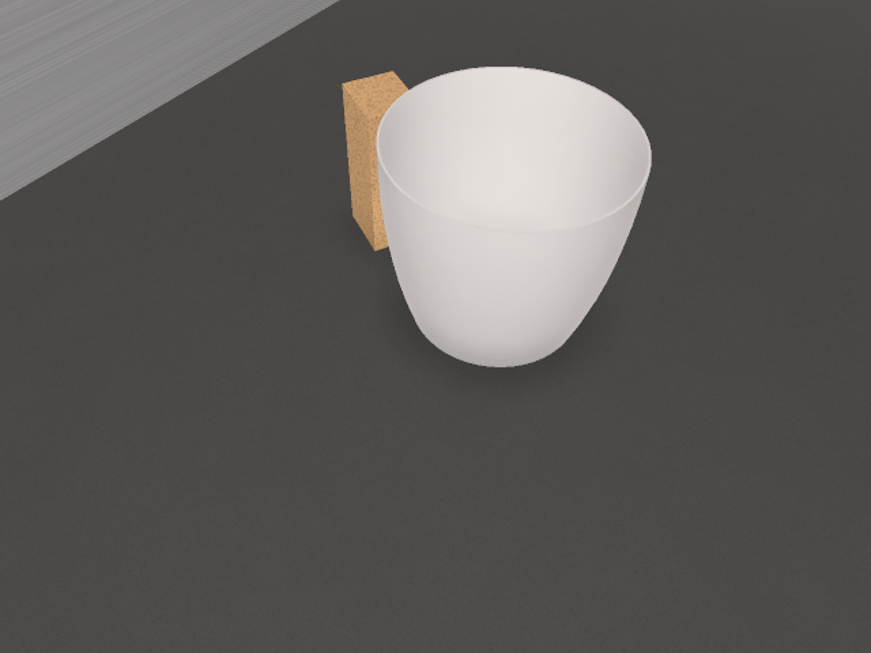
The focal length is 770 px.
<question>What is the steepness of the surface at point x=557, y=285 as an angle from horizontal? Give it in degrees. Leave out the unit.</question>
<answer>85</answer>
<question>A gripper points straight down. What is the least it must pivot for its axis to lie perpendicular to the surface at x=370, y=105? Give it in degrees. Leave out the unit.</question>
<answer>1</answer>
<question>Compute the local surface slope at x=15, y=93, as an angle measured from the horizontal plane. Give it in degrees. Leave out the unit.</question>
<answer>90</answer>
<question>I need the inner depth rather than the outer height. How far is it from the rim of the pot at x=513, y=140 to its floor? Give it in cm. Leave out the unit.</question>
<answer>17.2</answer>
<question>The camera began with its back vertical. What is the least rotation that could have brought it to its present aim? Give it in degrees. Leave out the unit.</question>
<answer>49</answer>
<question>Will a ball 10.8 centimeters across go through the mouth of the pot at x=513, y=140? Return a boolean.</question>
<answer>True</answer>
